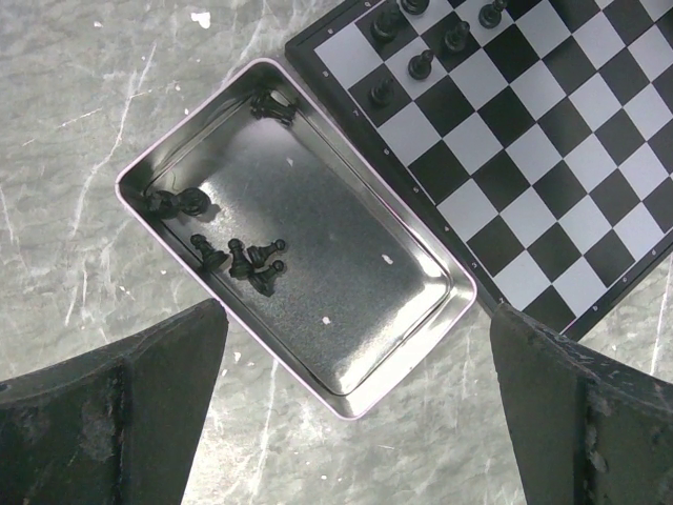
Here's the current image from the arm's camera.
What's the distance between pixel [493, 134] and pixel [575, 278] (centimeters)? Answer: approx. 11.8 centimeters
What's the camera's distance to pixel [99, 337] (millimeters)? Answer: approx. 297 millimeters
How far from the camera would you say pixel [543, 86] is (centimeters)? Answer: approx. 30.9 centimeters
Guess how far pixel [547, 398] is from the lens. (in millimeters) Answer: approx. 95 millimeters
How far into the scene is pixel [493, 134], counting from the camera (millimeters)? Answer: approx. 306 millimeters
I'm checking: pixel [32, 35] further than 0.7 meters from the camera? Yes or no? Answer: no
